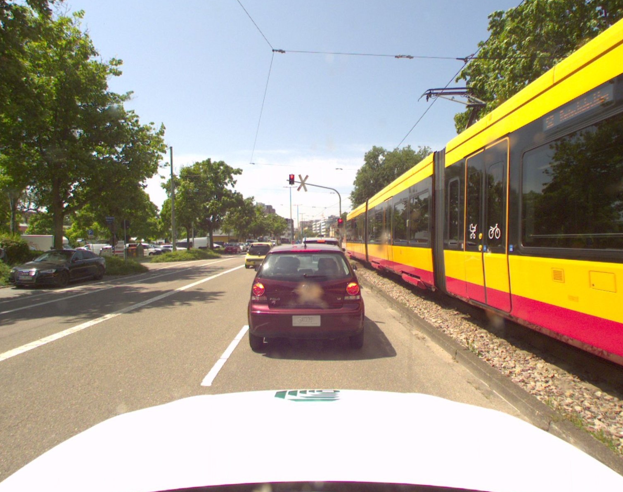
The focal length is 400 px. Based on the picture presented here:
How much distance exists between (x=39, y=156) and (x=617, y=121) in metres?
22.9

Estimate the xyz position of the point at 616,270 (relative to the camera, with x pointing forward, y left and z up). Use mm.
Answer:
(3514, -2612, -201)

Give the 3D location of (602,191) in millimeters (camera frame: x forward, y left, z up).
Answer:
(3604, -2574, 480)

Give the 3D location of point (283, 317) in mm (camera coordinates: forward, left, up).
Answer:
(5259, 378, -920)

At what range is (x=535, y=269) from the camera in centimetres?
473

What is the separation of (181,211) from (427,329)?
120 feet

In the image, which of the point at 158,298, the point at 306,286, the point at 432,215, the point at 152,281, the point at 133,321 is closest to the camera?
the point at 306,286

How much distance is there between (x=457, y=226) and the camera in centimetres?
728

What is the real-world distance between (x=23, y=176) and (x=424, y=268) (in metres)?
19.1

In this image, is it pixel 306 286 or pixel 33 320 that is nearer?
pixel 306 286

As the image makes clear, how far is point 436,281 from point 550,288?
14.2 ft

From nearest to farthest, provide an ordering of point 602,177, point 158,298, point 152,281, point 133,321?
point 602,177 → point 133,321 → point 158,298 → point 152,281

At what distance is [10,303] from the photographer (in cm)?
1145

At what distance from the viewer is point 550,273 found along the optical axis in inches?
176

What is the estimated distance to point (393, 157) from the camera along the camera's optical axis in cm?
6922

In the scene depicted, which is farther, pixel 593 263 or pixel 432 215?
pixel 432 215

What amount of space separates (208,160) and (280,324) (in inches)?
1858

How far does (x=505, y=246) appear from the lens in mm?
5432

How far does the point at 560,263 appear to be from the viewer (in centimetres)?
425

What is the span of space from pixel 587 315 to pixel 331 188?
26.7 meters

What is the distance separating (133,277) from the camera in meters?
19.1

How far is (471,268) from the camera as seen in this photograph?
6642 mm

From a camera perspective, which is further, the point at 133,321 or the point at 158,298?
the point at 158,298
